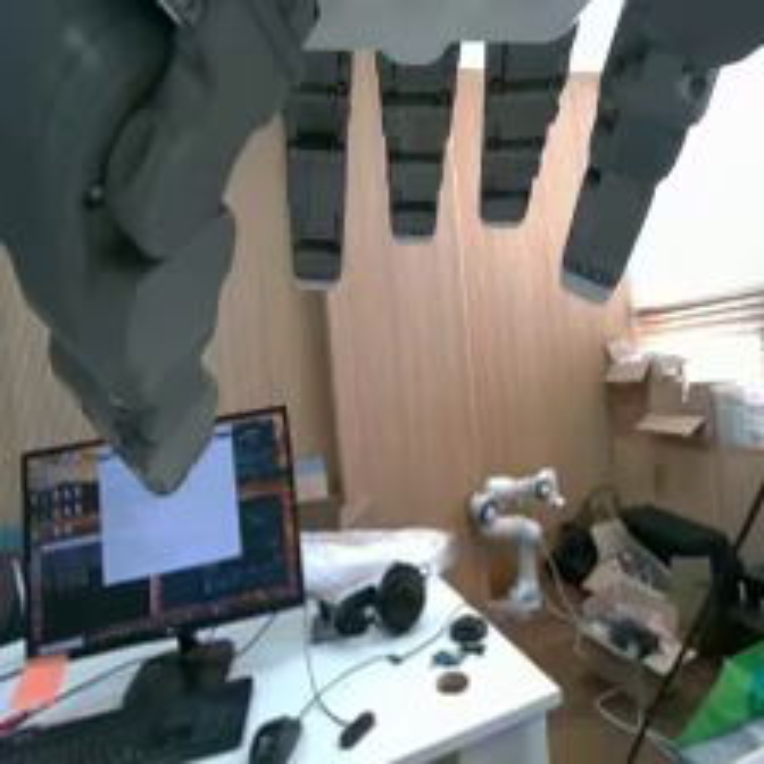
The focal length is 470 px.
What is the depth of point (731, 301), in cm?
258.3
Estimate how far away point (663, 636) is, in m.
1.807
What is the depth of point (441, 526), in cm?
266.0
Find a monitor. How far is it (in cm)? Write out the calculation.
Location: (114, 564)
Edge pixels: (29, 559), (294, 510)
Span in pixels = √((294 − 29)² + (559 − 510)²) = 269 px
Real span ≈ 51.6 cm
Depth = focal length × real span ÷ span in pixels = 470 × 51.6 ÷ 269 = 90.2 cm
